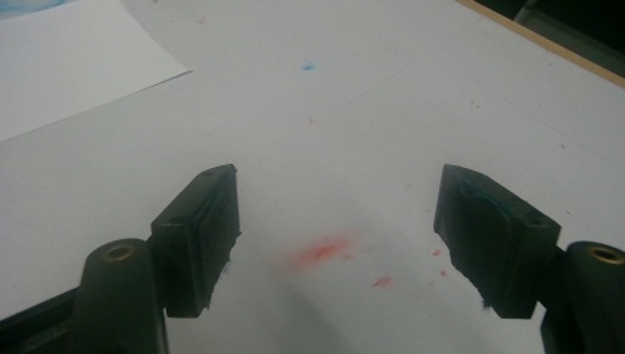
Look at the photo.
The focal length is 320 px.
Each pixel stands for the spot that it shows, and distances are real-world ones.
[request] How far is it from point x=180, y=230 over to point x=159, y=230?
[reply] Approximately 0.4 cm.
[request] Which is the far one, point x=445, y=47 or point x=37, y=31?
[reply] Point x=445, y=47.
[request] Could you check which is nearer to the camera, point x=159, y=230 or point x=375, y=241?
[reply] Point x=159, y=230.
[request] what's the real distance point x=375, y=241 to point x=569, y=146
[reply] Approximately 20.3 cm.
